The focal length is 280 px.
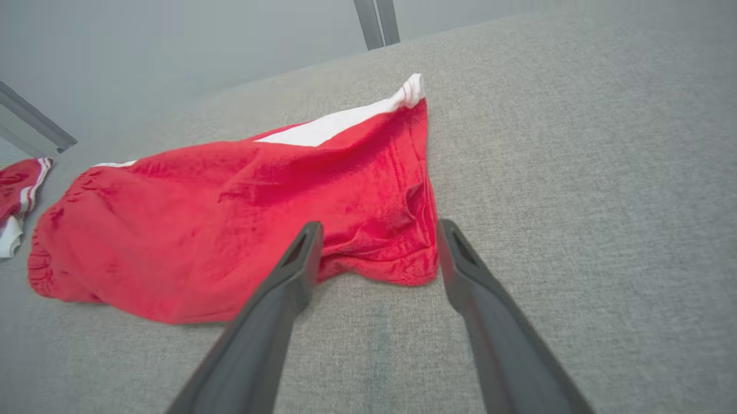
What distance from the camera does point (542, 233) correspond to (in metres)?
0.155

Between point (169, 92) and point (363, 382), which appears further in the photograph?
point (169, 92)

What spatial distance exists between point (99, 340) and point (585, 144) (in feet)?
1.182

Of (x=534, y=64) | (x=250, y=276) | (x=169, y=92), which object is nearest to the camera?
(x=250, y=276)

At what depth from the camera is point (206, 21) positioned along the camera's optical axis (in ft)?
1.956

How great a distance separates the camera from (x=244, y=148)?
0.198m

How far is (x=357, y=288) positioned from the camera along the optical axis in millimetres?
164

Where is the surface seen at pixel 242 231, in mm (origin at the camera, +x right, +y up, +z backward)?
(-75, -15, -170)

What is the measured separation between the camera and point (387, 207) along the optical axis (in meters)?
0.166

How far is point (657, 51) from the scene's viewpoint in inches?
8.46

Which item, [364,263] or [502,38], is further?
[502,38]

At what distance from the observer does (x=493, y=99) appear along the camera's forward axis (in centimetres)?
22.5

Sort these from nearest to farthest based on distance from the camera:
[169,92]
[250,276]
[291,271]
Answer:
[291,271] → [250,276] → [169,92]

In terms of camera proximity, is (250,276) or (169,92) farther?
(169,92)

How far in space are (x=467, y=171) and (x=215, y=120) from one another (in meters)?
0.302

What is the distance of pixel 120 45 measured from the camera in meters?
0.633

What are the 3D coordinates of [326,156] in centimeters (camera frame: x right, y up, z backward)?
(-2.8, 3.3, -18.9)

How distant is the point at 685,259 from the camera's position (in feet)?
0.428

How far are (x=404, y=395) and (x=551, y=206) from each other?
5.07 inches

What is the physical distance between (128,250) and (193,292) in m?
0.076

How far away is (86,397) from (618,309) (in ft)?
1.044

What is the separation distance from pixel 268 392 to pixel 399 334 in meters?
0.095

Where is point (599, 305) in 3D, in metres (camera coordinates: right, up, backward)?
(0.109, -0.047, -0.131)
